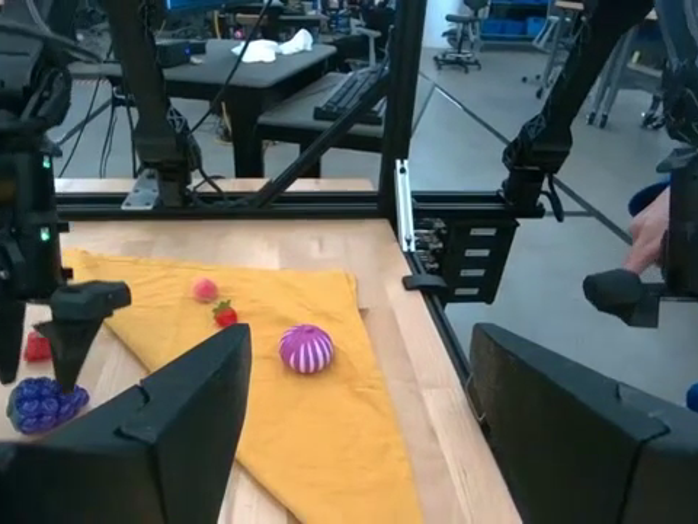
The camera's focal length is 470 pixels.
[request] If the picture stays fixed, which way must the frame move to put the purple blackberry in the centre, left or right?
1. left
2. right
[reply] 1.
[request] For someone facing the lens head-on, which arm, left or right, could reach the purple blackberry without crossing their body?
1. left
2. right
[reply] 2.
